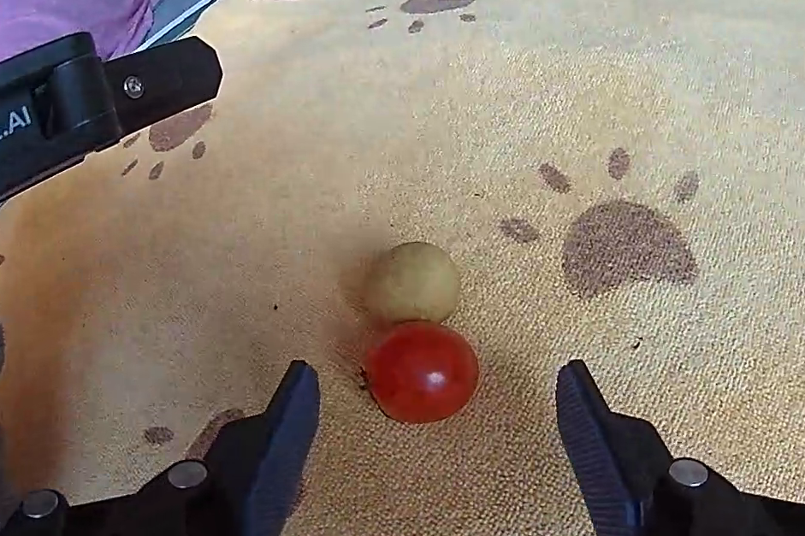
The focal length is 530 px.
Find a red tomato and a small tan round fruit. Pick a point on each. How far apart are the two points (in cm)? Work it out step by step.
Red tomato: at (423, 374), depth ~ 12.4 cm
Small tan round fruit: at (411, 283), depth ~ 14.4 cm
Gap across the image ~ 2.1 cm
Depth gap = 14.4 - 12.4 = 2.0 cm
Total distance = sqrt(gap across the image**2 + depth gap**2) = sqrt(2.1**2 + 2.0**2) = 2.9 cm
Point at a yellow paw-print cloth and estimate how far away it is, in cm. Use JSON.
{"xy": [695, 40], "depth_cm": 21.6}
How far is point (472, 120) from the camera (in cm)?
20.6
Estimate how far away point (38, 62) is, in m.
0.063
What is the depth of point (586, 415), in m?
0.092
